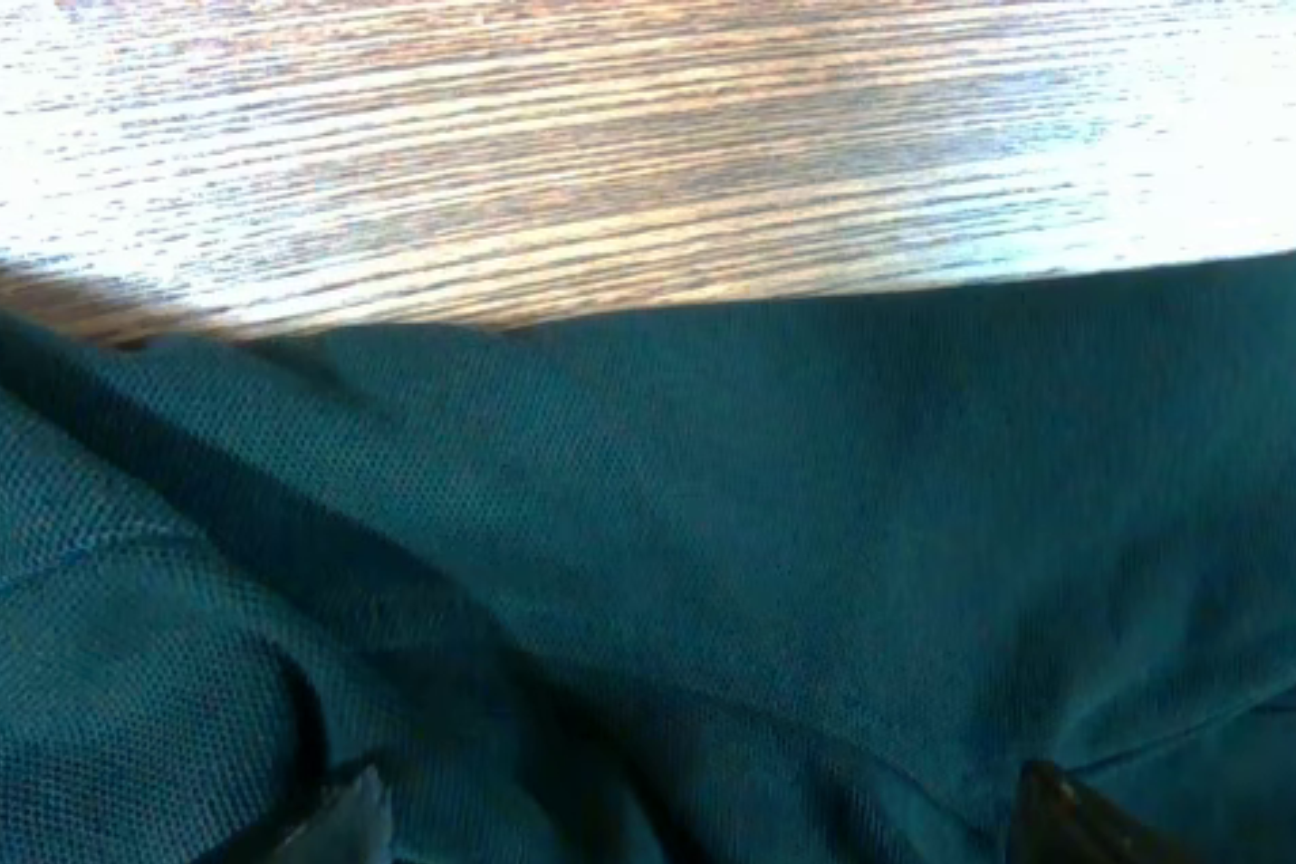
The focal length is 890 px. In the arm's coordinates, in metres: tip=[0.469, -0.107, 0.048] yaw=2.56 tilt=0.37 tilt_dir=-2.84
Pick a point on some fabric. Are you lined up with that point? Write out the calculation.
Fabric: pixel (702, 571)
Going straight down, the gripper lands at: (633, 654)
Offset right in the image ~ 0.011 m
Offset up in the image ~ 0.014 m
Image right, in the arm's axes = (cos(yaw), sin(yaw)) = (cos(2.56), sin(2.56)) = (-0.836, 0.549)
Image up, in the arm's axes = (-sin(yaw), cos(yaw)) = (-0.549, -0.836)
Move = offset right * image right + offset up * image up = 0.011 * (-0.836, 0.549) + 0.014 * (-0.549, -0.836) = (-0.017, -0.006) m
Goal = tip + move = (0.469, -0.107) + (-0.017, -0.006) = (0.452, -0.113) m
Distance to move = sqrt((-0.017)**2 + (-0.006)**2) = 0.018 m
Lined up (within 0.02 m)? 0.018 < 0.02, so yes
